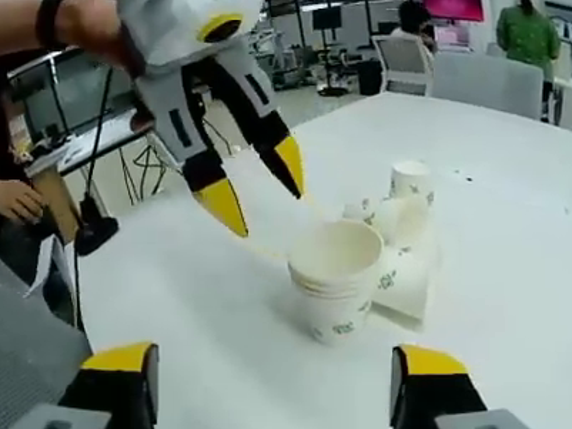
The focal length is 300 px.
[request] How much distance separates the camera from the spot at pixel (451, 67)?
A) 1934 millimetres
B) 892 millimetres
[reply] B
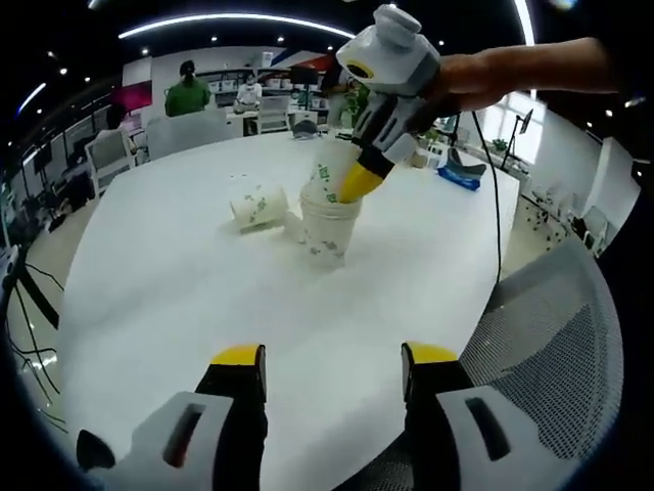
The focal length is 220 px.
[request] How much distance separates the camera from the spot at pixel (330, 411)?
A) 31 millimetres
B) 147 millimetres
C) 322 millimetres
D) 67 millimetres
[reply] B
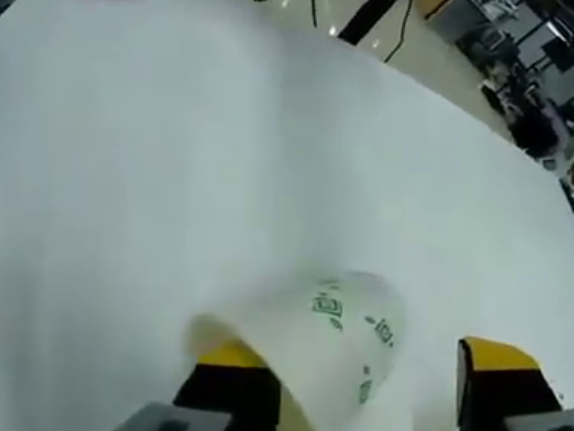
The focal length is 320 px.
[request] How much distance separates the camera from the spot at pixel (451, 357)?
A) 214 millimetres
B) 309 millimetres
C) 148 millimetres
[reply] A
